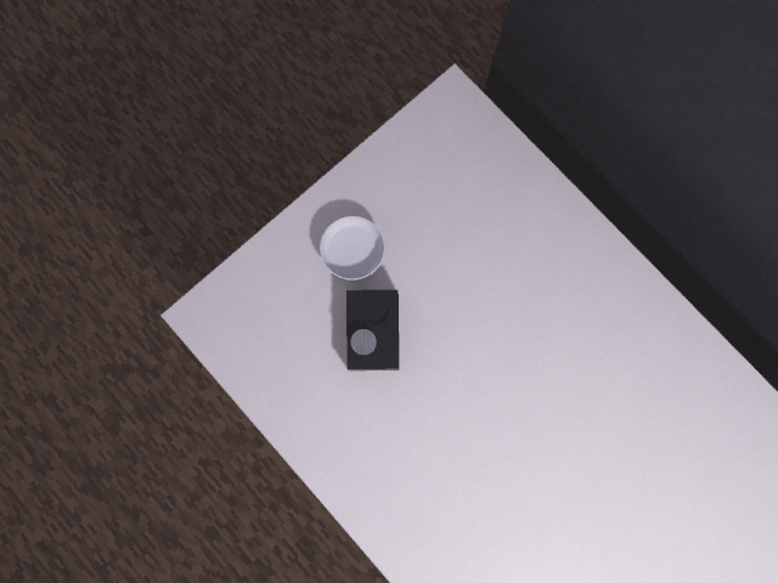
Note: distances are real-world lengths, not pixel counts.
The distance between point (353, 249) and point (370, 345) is 16.1 cm.
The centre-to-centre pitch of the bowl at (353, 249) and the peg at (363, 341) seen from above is 14.4 cm.
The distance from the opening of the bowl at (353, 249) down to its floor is 2.3 cm.
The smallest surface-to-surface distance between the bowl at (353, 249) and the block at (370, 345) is 1.8 cm.
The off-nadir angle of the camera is 9 deg.
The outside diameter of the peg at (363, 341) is 3.6 cm.
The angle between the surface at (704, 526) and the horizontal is 0 deg.
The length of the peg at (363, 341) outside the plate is 1.5 cm.
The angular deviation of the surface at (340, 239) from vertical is 89 deg.
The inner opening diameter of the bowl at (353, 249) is 9.4 cm.
